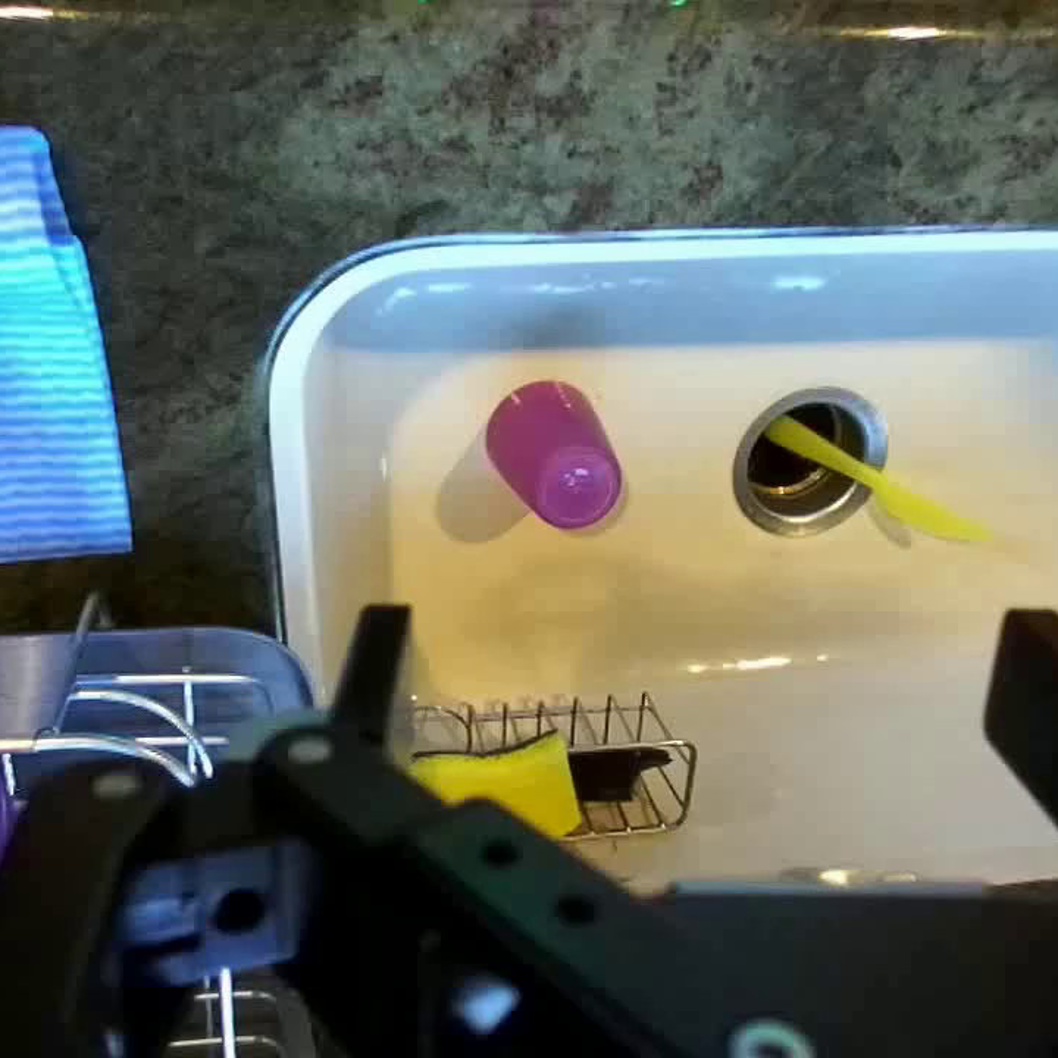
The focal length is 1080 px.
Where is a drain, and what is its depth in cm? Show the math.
Pixel: (798, 497)
Endpoints: (773, 531), (844, 389)
Apparent size = √((844 − 773)² + (531 − 389)²) = 159 px
Physical size ≈ 11.1 cm
Distance = focal length × physical size ÷ apparent size = 1080 × 11.1 ÷ 159 = 75.4 cm
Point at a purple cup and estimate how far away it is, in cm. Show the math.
Pixel: (550, 450)
Endpoints: (506, 480), (603, 431)
Apparent size = √((603 − 506)² + (480 − 431)²) = 109 px
Physical size ≈ 6.8 cm
Distance = focal length × physical size ÷ apparent size = 1080 × 6.8 ÷ 109 = 67.4 cm
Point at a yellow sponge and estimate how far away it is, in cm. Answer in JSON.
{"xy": [517, 776], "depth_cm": 62.4}
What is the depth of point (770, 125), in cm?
43.4
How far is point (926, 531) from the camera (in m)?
0.799
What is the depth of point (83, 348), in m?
0.422
